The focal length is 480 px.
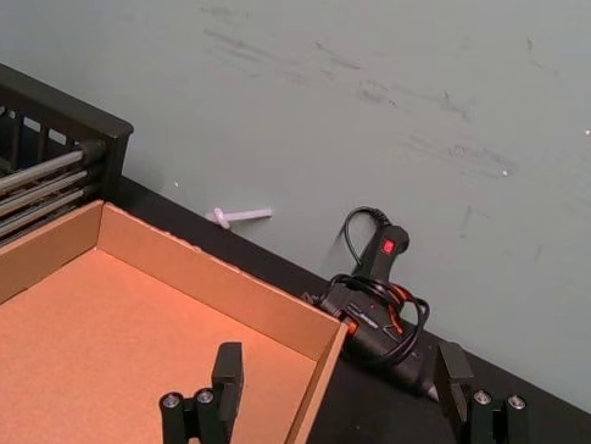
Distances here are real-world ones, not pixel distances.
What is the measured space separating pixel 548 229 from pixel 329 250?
18.2 centimetres

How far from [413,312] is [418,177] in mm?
120

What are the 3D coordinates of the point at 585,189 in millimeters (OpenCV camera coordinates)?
(214, -24, 339)

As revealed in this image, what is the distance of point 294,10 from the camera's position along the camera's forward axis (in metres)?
0.370

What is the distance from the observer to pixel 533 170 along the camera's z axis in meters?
0.347

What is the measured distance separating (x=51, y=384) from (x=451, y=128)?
1.017 feet

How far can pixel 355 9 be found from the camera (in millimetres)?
353

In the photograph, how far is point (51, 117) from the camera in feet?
1.155

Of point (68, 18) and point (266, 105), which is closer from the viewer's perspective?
point (266, 105)

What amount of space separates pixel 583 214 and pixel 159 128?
0.369 metres

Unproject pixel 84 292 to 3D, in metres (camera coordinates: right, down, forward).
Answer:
(-0.141, 0.047, 0.330)

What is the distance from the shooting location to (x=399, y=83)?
0.361m

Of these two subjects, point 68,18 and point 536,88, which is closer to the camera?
point 536,88

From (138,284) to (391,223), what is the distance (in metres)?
0.203

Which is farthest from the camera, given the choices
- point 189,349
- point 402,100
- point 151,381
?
point 402,100

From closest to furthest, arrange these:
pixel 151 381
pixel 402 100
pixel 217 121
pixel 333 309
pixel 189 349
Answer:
1. pixel 151 381
2. pixel 189 349
3. pixel 333 309
4. pixel 402 100
5. pixel 217 121

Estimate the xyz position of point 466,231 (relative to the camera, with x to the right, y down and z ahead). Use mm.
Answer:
(139, 7, 383)

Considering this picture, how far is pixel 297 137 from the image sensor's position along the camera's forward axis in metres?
0.407

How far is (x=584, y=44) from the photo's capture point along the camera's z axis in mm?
308

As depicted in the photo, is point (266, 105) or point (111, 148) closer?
point (111, 148)

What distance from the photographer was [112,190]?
371mm

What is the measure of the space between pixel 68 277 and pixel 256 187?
17.2 centimetres

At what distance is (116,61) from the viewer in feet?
1.465
